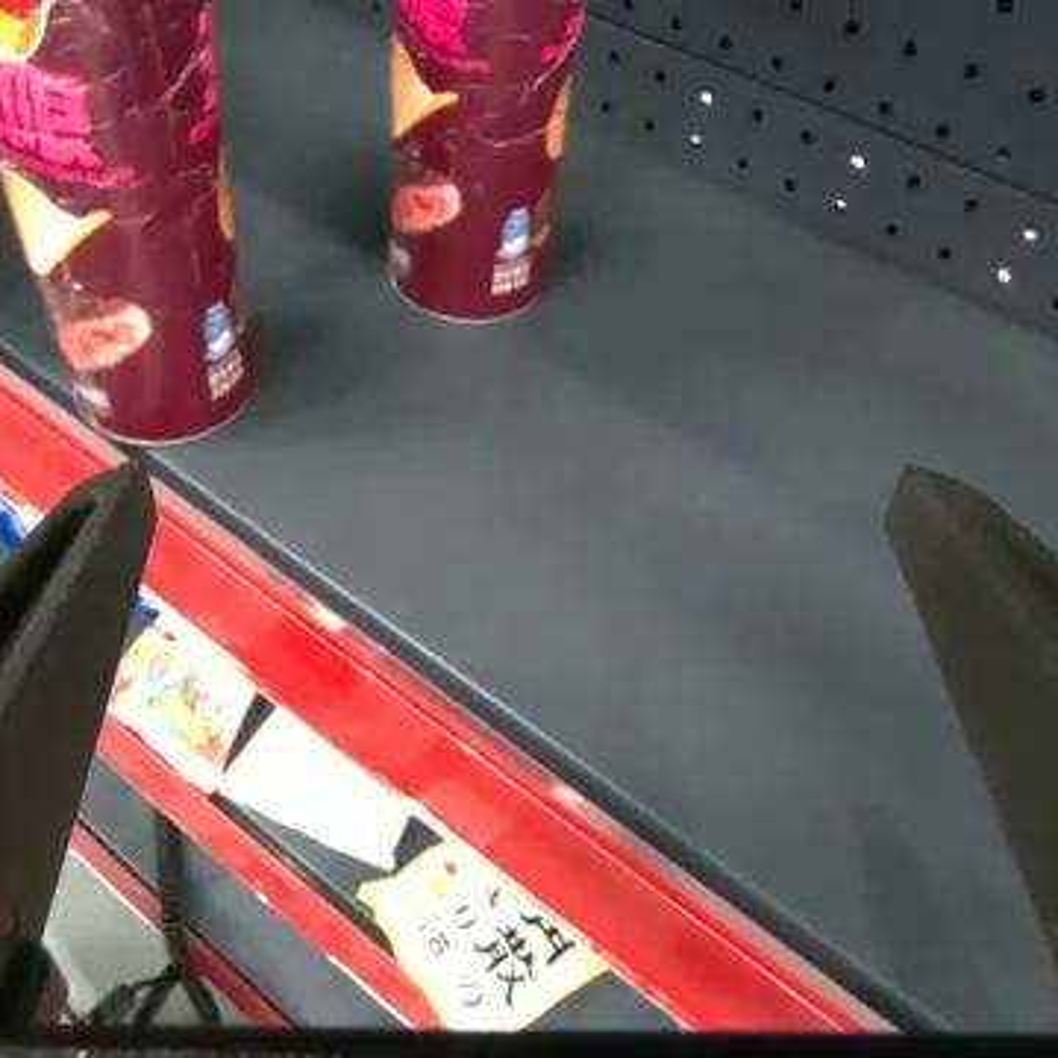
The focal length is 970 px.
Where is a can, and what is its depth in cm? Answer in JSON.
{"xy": [483, 63], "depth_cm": 29.9}
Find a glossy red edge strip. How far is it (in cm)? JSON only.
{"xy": [692, 953], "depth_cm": 25.8}
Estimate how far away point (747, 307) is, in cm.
40.3
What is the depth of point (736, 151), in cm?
44.2
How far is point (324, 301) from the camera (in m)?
0.392
